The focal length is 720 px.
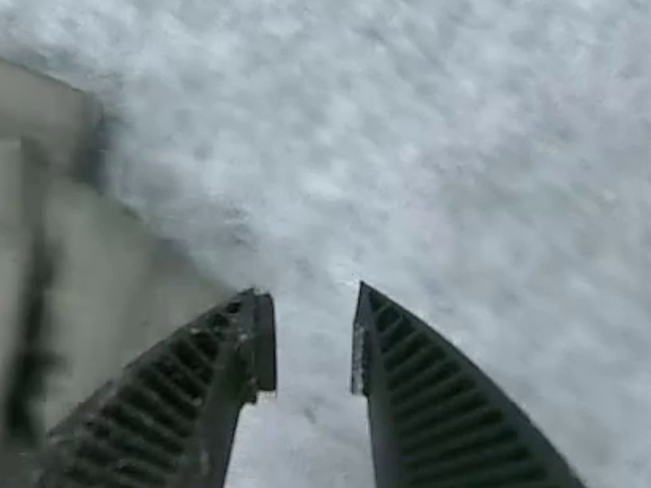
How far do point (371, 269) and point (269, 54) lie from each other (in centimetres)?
5.8

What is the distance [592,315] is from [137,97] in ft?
0.416

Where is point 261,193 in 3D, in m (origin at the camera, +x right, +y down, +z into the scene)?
(-0.015, -0.012, 0.172)

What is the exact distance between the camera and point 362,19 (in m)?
0.160

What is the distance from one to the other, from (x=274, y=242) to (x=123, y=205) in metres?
0.037

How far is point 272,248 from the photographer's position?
0.581ft

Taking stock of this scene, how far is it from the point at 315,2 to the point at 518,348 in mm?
103

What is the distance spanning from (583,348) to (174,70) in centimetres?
12.7

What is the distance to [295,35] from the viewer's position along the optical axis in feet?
0.525

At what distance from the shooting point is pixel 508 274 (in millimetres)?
185

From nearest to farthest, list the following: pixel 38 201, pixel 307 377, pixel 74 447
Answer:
pixel 74 447 → pixel 38 201 → pixel 307 377

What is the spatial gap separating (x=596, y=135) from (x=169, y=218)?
10.4cm

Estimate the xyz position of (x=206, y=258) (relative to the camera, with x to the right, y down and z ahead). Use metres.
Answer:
(-0.029, 0.003, 0.177)

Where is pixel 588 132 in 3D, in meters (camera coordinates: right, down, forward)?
(0.063, -0.027, 0.173)

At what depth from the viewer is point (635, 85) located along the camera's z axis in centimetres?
17.0

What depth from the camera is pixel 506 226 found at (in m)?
0.180

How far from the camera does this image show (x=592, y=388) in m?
0.199

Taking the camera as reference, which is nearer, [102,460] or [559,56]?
[102,460]

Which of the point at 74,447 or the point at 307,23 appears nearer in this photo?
the point at 74,447

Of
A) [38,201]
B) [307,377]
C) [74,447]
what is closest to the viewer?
[74,447]

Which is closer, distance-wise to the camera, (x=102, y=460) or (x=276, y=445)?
(x=102, y=460)

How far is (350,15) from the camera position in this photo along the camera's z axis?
0.523ft

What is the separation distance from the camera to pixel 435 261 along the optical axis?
0.597 feet
